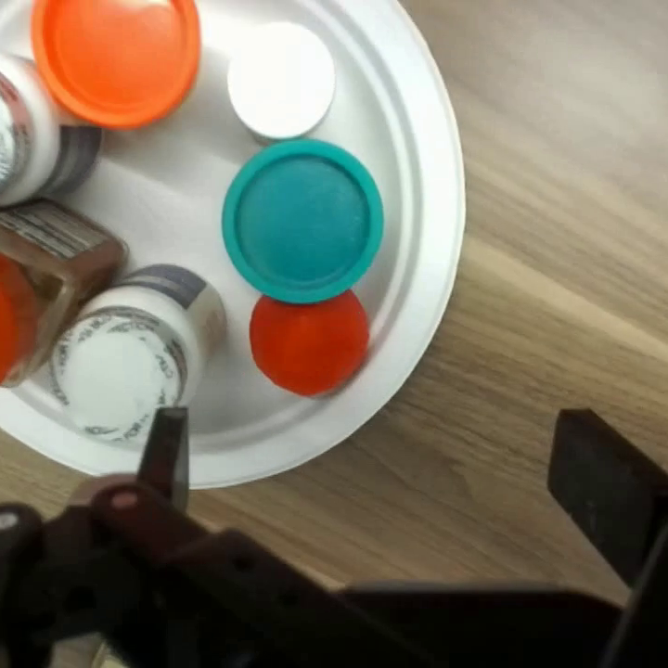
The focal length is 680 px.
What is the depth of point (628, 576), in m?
0.129
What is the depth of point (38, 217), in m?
0.235
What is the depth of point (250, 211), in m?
0.219
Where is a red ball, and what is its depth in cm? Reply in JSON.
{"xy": [308, 346], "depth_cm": 24.0}
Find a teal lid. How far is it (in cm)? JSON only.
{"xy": [302, 222], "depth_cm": 22.0}
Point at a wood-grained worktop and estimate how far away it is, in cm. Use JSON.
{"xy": [612, 240], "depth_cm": 26.1}
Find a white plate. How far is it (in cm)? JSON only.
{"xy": [432, 213], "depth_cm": 24.8}
